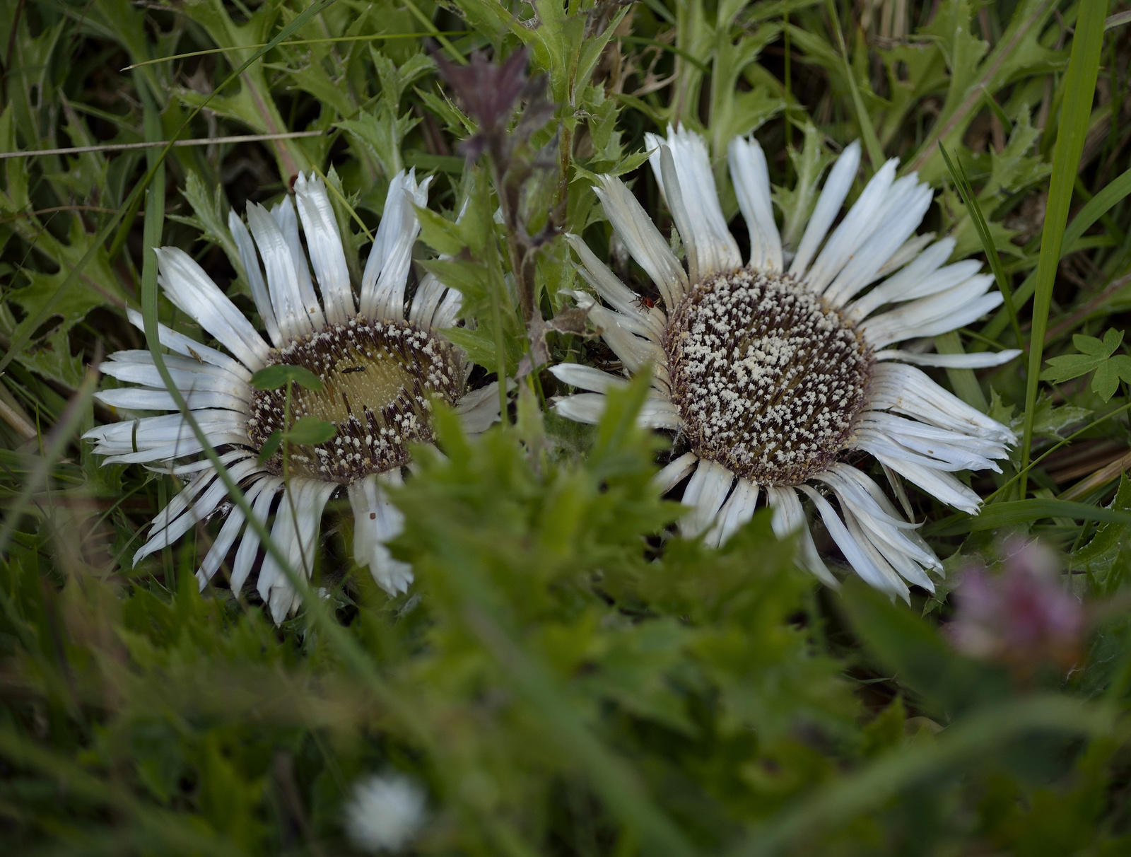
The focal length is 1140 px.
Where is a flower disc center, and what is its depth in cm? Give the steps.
Pixel: (766, 375)
Edges: (705, 281), (825, 467)
Size in the image = √((825 − 705)² + (467 − 281)²) = 221 px
Actual size ≈ 2.5 cm
Depth = focal length × actual size ÷ size in the image = 1140 × 2.5 ÷ 221 = 12.9 cm
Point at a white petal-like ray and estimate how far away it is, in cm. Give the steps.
Pixel: (693, 201)
Edges: (667, 129), (718, 271)
Size in the image = √((718 − 667)² + (271 − 129)²) = 151 px
Actual size ≈ 1.7 cm
Depth = focal length × actual size ÷ size in the image = 1140 × 1.7 ÷ 151 = 12.8 cm
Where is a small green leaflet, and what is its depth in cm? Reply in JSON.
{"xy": [299, 435], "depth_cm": 11.0}
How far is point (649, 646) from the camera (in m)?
0.084
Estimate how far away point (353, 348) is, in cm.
13.0
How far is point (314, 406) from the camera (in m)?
0.129
